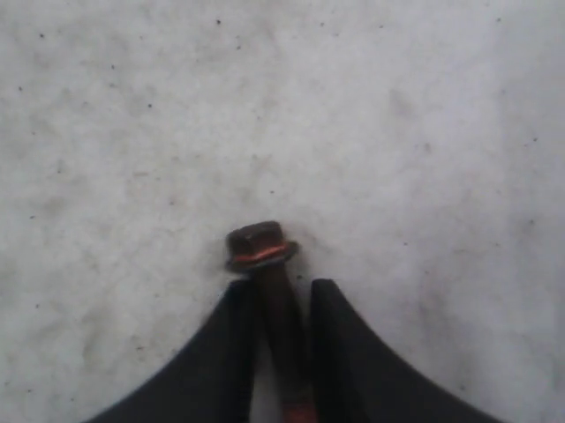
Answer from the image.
Question: How far is the rusty bolt seen at [260, 248] from me, looking through this camera?
Answer: Around 0.109 meters.

Question: Find the depth of the point at [262, 405].
Answer: Around 0.120 meters.

Question: How far does the camera sit from the point at [207, 328]?
Answer: Around 0.089 meters.

Question: Depth reading at the point at [248, 75]?
Answer: Around 0.122 meters.

Question: What's the camera depth reading for the point at [252, 109]?
Answer: Around 0.122 meters.

Question: Looking at this photo, what's the depth of the point at [48, 92]?
Answer: Around 0.124 meters.

Question: What's the depth to the point at [508, 39]?
Answer: Around 0.120 meters.

Question: what is distance of the point at [184, 167] to the camera
Answer: Around 0.123 meters.

